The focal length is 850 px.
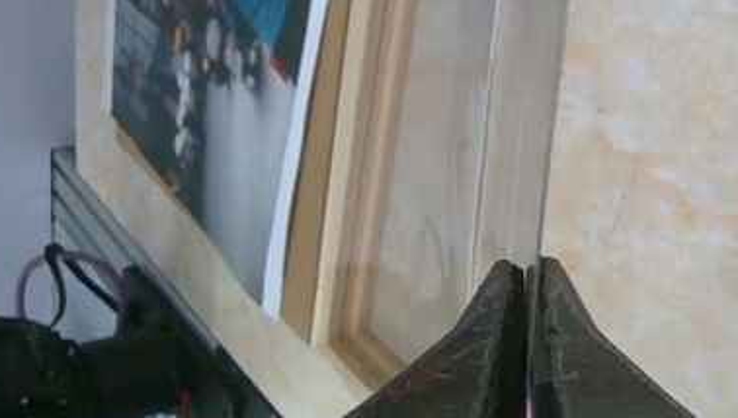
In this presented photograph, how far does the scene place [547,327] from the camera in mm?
107

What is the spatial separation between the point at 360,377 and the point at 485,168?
143 mm

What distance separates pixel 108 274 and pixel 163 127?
140 millimetres

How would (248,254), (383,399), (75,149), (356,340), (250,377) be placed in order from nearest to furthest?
(383,399), (356,340), (248,254), (250,377), (75,149)

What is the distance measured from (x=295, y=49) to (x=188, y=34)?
139mm

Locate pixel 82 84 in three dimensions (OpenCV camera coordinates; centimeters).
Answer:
(-23.7, -10.7, 77.8)

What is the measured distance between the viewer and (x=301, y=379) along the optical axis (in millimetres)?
513

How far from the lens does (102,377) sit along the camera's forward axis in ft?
2.02

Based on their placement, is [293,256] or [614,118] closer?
[614,118]

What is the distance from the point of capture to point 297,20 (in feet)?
1.47

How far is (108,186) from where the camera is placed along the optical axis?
2.479 feet

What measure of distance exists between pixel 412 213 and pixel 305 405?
0.17 m

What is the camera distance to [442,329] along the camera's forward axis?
39.3cm

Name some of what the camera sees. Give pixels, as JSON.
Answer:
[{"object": "clear sheet", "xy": [475, 75]}]

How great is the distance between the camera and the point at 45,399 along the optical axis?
1.912 feet

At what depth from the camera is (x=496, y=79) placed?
1.119ft

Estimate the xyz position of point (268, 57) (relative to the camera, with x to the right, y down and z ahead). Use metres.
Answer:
(-0.053, -0.084, 0.482)

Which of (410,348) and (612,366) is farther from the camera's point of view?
(410,348)
